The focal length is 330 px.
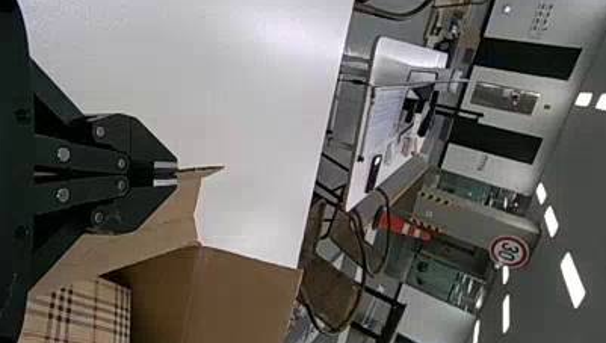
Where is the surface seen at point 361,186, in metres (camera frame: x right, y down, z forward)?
(0.224, 0.057, 1.243)

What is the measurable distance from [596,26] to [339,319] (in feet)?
31.544

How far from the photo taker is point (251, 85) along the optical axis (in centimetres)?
38.0

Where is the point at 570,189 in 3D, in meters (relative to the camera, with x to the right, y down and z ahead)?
(4.897, 0.332, 5.844)

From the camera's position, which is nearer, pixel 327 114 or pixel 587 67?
pixel 327 114

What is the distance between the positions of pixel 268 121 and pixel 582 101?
30.323ft

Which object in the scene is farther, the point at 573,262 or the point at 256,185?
the point at 573,262

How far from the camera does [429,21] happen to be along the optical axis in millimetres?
4138

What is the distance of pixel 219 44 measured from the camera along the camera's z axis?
323 mm

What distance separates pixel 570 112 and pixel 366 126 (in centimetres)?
957.1

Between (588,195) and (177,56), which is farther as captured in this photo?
(588,195)

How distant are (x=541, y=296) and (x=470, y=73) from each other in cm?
618.3

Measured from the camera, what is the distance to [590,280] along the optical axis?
3.923 meters

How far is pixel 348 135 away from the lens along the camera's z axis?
123.19 inches

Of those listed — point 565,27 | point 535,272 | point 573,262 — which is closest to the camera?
point 573,262

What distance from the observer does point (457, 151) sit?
9.601 meters

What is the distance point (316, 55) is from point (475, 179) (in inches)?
407.65

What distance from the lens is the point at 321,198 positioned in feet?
5.482

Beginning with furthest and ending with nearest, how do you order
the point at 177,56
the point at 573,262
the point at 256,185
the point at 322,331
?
1. the point at 573,262
2. the point at 322,331
3. the point at 256,185
4. the point at 177,56

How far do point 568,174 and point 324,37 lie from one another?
7.733 metres

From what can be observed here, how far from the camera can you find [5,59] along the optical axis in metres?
0.081

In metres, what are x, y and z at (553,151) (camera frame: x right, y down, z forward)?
(6.499, -0.512, 8.288)

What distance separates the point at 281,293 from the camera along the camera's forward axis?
25.1 cm
